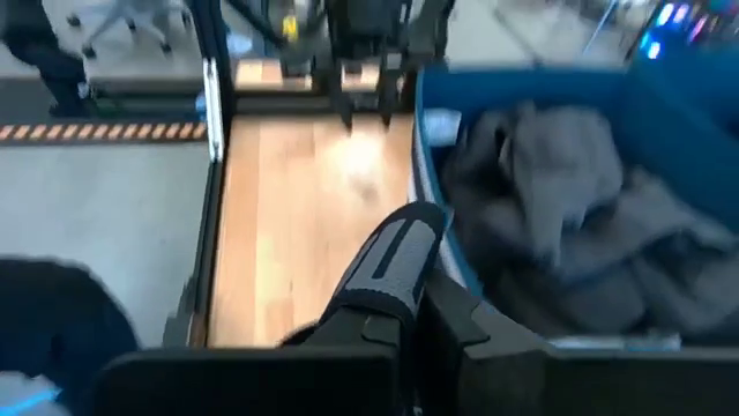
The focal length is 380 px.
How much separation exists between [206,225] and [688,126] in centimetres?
58.3

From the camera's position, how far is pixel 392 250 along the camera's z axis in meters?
0.09

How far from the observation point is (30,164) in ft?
5.12

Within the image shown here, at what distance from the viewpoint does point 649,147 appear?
0.42 meters

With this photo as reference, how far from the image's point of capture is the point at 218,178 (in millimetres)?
579

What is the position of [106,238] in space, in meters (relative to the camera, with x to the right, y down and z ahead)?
(-0.977, 0.107, 1.377)

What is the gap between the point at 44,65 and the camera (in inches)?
23.50

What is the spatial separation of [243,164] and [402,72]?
0.30 m

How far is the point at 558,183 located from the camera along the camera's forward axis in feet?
1.10

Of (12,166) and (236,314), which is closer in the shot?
(236,314)

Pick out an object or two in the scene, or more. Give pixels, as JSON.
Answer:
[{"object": "garment", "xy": [46, 324]}]

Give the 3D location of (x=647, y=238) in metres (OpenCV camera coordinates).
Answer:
(0.225, 0.023, 0.301)

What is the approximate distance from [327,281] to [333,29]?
30.3cm

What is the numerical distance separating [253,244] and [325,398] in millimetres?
506

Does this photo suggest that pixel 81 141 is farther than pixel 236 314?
Yes

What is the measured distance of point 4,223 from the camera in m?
1.38

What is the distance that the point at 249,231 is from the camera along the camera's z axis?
0.53 meters
